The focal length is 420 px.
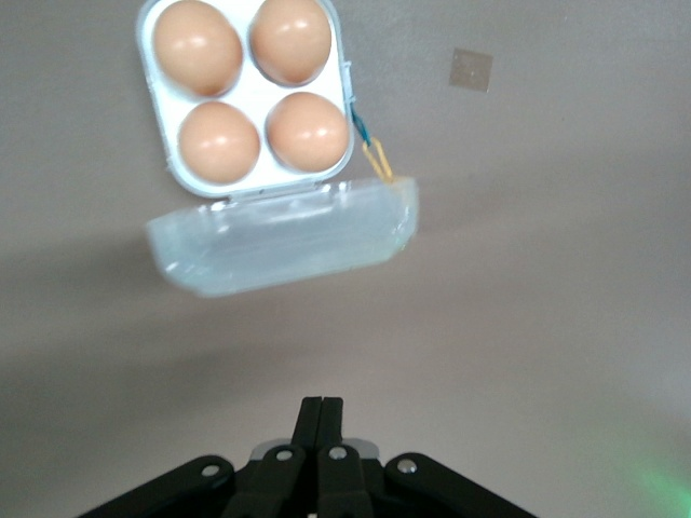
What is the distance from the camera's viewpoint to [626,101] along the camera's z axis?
1.047 feet

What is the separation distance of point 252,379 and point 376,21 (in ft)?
0.830

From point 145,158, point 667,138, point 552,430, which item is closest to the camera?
point 145,158

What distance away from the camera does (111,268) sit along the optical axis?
0.256 meters

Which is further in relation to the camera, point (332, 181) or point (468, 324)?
point (468, 324)

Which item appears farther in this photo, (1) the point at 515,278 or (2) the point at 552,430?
(2) the point at 552,430

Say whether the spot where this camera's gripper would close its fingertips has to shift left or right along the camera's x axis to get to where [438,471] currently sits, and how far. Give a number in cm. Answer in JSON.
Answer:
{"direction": "right", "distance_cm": 3.4}

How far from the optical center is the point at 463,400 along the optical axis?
1.162 feet

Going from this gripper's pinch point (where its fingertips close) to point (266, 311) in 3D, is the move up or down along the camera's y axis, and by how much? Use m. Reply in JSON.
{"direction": "up", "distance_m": 0.029}

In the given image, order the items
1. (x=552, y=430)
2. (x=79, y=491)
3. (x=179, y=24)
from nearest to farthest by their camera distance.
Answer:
(x=179, y=24) → (x=79, y=491) → (x=552, y=430)

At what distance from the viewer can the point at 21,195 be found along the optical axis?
23.5 cm

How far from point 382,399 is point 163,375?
164 millimetres

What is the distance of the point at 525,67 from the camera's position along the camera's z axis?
0.291 m

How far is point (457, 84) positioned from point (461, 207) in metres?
0.085

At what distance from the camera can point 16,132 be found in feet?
0.744

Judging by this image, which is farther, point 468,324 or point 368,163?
point 468,324

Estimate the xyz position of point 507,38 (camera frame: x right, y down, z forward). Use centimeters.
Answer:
(10.8, -15.4, 28.3)

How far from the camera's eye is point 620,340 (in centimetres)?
38.3

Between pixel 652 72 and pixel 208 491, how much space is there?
399 mm

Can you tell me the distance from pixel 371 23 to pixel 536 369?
30.5 cm

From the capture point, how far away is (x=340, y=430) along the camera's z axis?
139 mm

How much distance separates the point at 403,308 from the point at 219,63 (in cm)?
20.3

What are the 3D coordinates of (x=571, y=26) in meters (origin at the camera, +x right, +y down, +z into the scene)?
(0.157, -0.167, 0.292)

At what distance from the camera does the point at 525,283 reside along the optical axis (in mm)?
339

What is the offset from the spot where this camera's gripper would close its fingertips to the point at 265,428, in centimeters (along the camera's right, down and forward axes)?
(-5.2, 6.2, 14.8)

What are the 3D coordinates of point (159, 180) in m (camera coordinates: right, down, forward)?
(-0.114, -0.050, 0.251)

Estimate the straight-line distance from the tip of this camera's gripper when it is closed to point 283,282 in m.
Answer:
0.137
